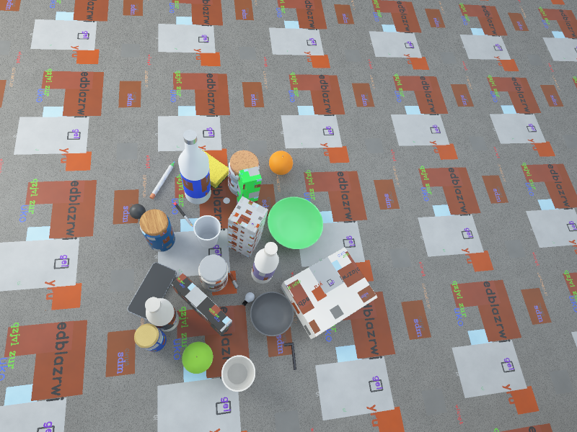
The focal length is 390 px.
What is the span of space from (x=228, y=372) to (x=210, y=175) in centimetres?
55.0

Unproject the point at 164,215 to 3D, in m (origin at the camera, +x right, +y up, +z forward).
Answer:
(-0.308, 0.001, 0.972)

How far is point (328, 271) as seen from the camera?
1.060 m

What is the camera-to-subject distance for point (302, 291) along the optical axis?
40.47 inches

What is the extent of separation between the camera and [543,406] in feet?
3.530

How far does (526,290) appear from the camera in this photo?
120.5cm

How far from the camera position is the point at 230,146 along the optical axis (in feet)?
4.071

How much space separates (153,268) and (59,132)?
1.711 feet

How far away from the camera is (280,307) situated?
3.493 feet

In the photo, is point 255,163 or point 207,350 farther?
point 255,163

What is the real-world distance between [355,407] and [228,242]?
0.544 metres

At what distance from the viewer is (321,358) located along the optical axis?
103.5cm

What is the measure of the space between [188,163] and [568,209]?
4.207 feet

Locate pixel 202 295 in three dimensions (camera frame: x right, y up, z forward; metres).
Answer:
(-0.212, -0.196, 0.960)

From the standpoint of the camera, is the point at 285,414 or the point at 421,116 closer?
the point at 285,414

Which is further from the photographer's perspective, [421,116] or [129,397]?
[421,116]

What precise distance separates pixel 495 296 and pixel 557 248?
30.9cm

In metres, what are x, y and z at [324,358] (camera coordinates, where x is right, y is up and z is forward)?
(0.097, -0.381, 1.036)

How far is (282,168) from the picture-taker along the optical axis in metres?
1.175

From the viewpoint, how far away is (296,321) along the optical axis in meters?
1.063

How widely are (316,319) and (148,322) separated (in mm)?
433
